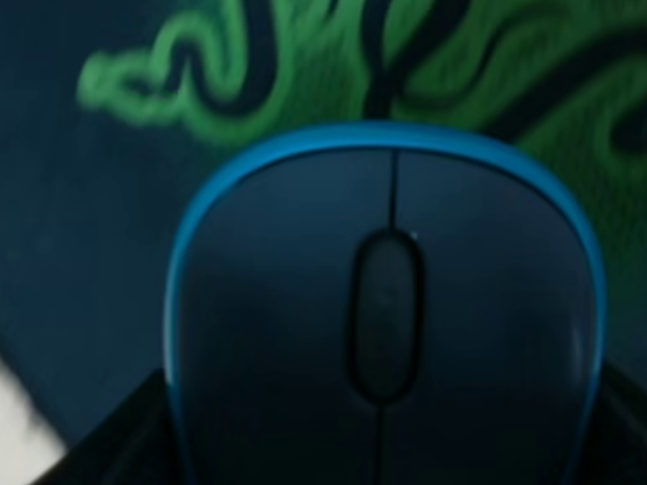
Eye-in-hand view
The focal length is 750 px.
Give the depth of pixel column 470, row 287 relative to the camera. In centimeters, please.
The picture puts pixel column 470, row 287 at a depth of 9.8 centimetres.

Give the depth of pixel column 149, row 65 relative to the camera. In centimeters, please.
The picture puts pixel column 149, row 65 at a depth of 17.9 centimetres.

Give the depth of pixel column 161, row 90 relative to the camera. In centimeters, please.
The picture puts pixel column 161, row 90 at a depth of 17.9 centimetres.

Give the depth of pixel column 234, row 355 relative to the camera. In centimeters, please.
The picture puts pixel column 234, row 355 at a depth of 10.0 centimetres.

Give the depth of pixel column 281, row 102 relative to the camera. In centimeters, please.
The picture puts pixel column 281, row 102 at a depth of 17.7 centimetres.

